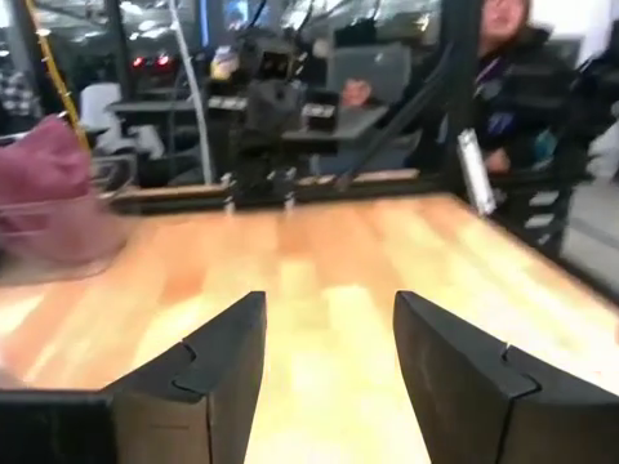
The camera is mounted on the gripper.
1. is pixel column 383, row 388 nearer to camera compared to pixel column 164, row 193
Yep
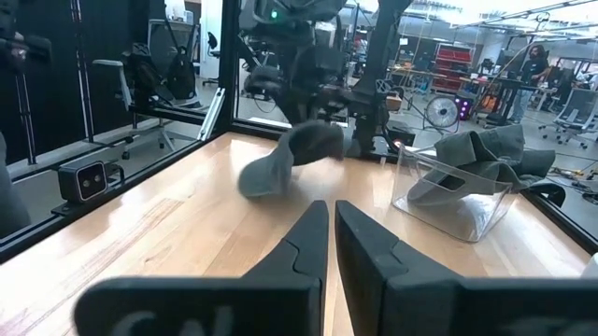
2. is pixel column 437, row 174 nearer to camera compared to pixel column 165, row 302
Nope
